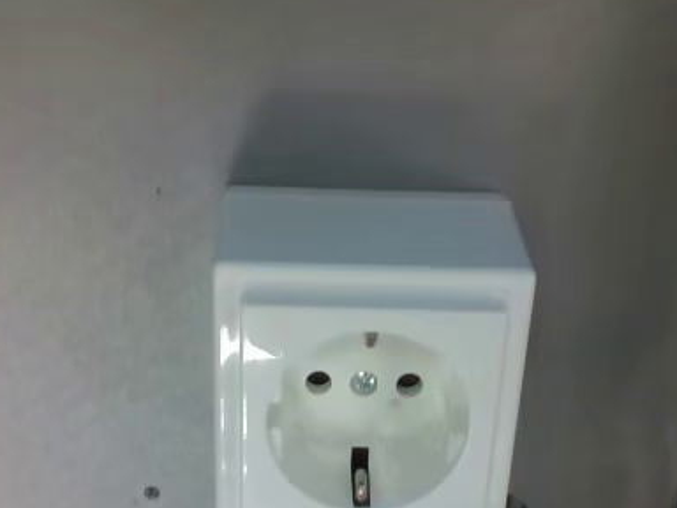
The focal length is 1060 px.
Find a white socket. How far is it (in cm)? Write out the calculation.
Location: (374, 309)
Edge pixels: (217, 361), (522, 367)
Apparent span = √((522 − 217)² + (367 − 361)²) = 305 px
Actual span ≈ 5.8 cm
Depth = focal length × actual span ÷ apparent span = 1060 × 5.8 ÷ 305 = 20.2 cm
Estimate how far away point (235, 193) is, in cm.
23.2
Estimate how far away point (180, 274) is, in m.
0.246
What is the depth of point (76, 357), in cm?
25.5
